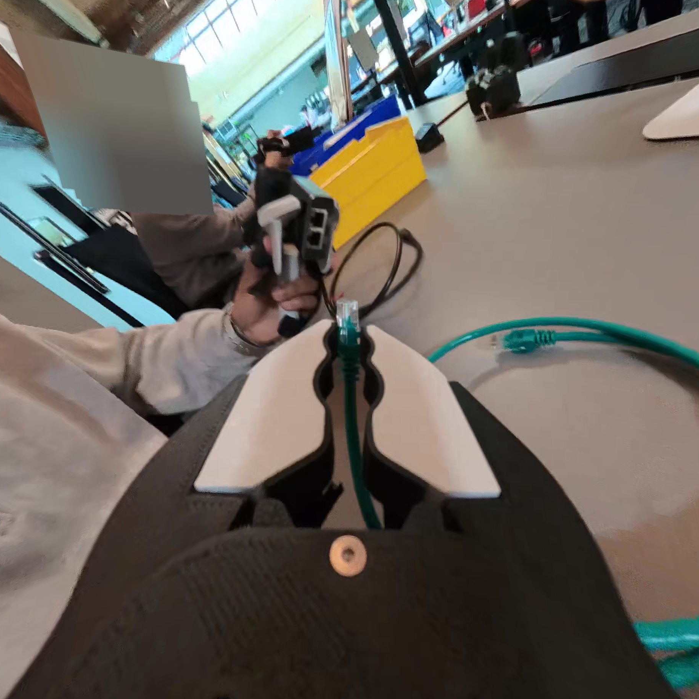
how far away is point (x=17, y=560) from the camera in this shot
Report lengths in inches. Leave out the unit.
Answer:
8.9
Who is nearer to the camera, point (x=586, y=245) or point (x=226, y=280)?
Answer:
point (x=586, y=245)
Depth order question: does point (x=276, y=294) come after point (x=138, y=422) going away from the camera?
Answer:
No.
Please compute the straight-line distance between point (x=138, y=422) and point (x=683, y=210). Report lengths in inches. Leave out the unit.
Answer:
21.6
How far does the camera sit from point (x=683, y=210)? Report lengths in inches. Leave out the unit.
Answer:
8.3
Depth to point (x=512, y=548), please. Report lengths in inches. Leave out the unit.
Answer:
2.2
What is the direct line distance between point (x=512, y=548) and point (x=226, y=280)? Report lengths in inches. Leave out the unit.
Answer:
46.7
